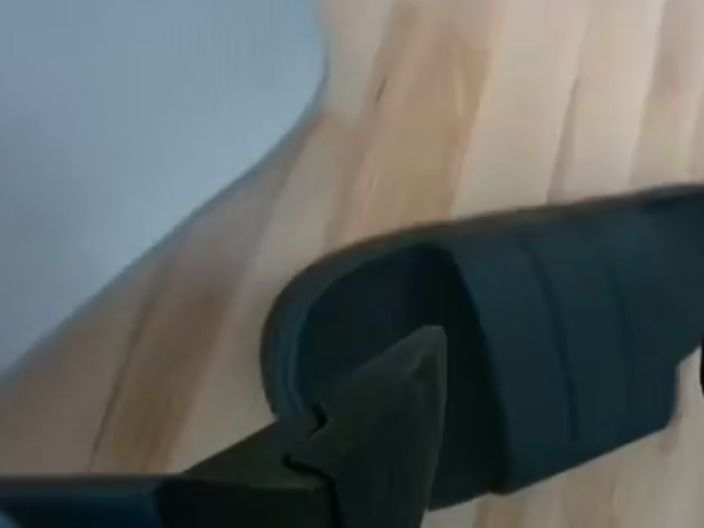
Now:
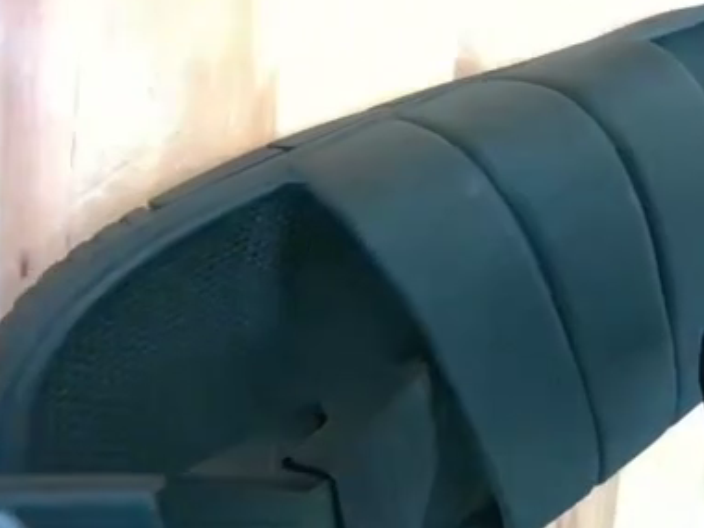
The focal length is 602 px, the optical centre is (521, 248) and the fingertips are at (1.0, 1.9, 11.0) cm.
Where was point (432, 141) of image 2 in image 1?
[505, 234]
